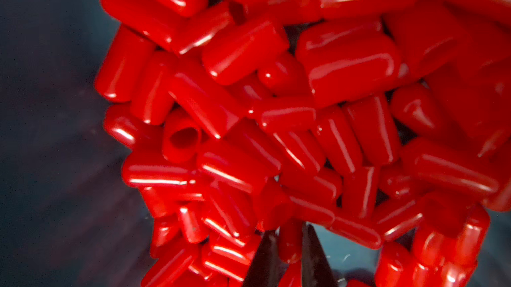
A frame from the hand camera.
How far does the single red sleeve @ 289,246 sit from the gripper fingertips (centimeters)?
About 0.5 centimetres from the single red sleeve @ 289,246.

